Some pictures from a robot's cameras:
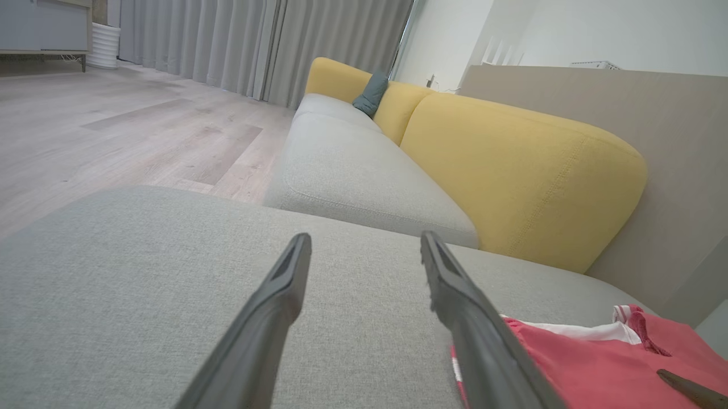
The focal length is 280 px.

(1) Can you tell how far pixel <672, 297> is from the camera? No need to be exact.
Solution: Somewhere near 612 mm.
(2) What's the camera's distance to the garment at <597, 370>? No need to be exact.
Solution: Approximately 282 mm.
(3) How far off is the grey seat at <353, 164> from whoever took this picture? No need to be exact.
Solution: Roughly 796 mm.
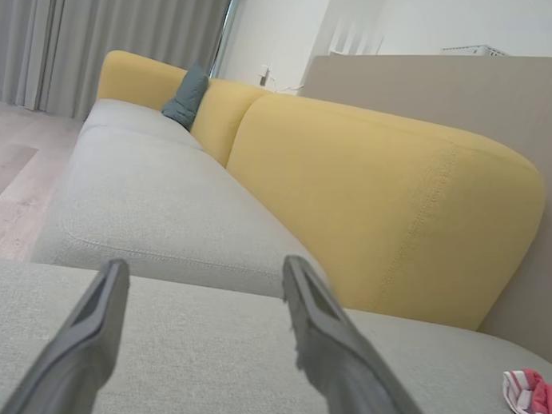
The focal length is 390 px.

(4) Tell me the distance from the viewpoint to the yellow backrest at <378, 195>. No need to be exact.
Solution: Looks like 826 mm.
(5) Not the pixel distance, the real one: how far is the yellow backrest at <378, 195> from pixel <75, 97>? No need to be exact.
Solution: I get 3306 mm.
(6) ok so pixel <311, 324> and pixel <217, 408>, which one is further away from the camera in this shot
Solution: Pixel <217, 408>.
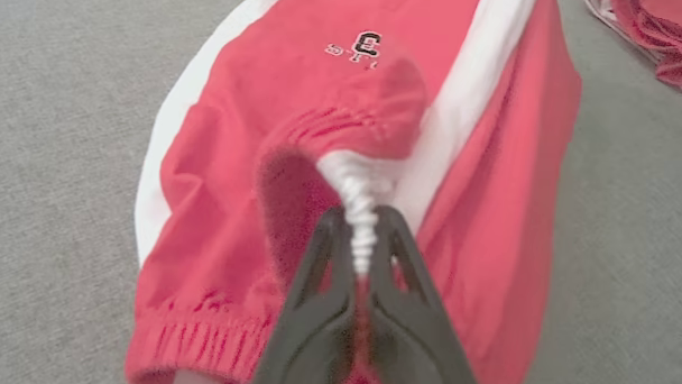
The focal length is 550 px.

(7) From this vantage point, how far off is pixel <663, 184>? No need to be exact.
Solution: Pixel <663, 184> sits about 315 mm away.
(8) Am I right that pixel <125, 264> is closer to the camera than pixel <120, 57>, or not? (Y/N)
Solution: Y.
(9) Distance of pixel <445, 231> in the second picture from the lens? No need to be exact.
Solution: Roughly 754 mm from the viewpoint.
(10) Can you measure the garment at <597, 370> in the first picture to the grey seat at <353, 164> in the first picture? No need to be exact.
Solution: Somewhere around 663 mm.
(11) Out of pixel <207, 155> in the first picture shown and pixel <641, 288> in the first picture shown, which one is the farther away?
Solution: Pixel <207, 155> in the first picture shown is further.
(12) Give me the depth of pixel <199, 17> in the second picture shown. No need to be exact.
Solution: 3516 mm, roughly.
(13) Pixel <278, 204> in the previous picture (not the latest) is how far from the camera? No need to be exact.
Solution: Approximately 1183 mm.
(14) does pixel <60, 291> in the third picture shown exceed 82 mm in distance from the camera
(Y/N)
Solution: Y.
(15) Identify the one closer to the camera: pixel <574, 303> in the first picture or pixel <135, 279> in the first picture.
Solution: Pixel <135, 279> in the first picture, by the look of it.
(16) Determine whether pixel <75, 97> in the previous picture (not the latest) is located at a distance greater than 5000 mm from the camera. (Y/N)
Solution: N.
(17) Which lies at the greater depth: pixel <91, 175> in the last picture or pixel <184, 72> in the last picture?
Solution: That's pixel <184, 72> in the last picture.
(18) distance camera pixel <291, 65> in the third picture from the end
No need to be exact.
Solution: Somewhere near 3271 mm.
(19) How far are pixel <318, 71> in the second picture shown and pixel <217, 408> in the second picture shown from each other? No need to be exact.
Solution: About 1793 mm.
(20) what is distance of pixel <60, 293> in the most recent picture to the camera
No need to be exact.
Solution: About 202 mm from the camera.
